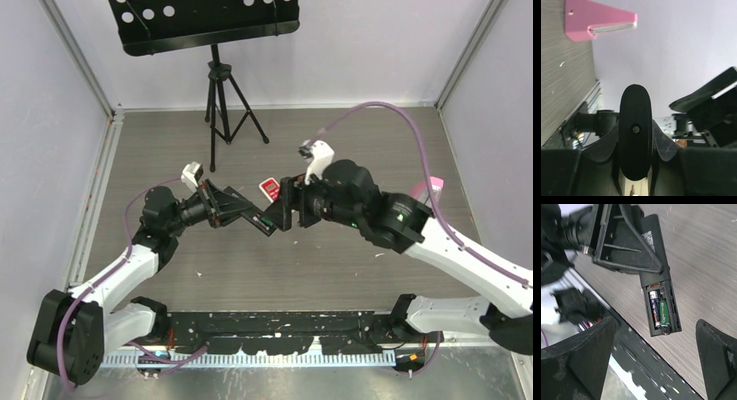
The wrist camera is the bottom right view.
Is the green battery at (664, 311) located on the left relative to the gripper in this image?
nope
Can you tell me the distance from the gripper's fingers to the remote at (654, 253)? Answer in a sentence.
Right now, the remote at (654, 253) is 3.7 in from the gripper tips.
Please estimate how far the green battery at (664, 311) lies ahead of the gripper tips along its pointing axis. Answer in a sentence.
The fingertips would draw even with the green battery at (664, 311) after a forward move of 1.6 in.
